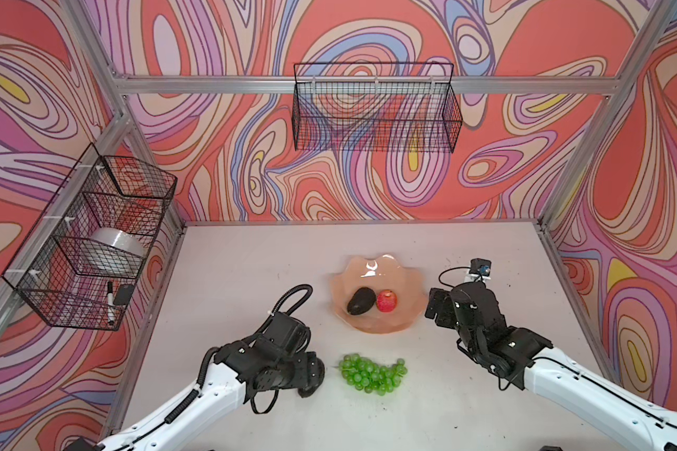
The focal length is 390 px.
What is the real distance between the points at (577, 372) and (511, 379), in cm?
9.4
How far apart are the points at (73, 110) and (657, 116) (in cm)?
124.2
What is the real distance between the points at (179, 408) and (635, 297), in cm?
97.8
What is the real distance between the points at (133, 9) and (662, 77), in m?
1.135
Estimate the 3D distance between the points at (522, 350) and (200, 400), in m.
0.463
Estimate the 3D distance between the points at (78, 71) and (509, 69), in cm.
96.9
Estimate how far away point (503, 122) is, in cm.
103.4
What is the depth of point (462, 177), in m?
1.168
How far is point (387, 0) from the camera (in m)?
0.818
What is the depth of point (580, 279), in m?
1.115
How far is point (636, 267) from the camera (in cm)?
88.8
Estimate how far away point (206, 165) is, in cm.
111.0
